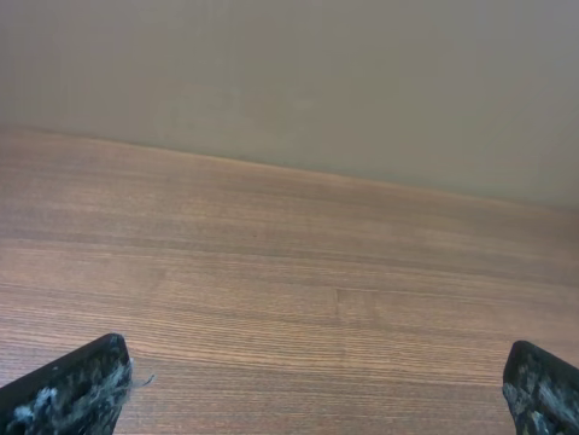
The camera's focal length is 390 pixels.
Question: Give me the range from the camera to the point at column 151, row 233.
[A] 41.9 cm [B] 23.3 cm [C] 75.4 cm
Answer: A

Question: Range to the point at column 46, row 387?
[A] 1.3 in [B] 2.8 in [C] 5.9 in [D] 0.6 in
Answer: B

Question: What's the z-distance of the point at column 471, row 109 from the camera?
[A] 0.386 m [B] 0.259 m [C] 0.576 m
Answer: C

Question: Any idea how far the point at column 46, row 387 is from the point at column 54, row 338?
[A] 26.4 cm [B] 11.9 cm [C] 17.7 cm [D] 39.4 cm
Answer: A

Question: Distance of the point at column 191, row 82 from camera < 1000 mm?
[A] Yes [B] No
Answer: A

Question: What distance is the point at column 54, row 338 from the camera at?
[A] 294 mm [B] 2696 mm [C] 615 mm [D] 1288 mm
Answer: A

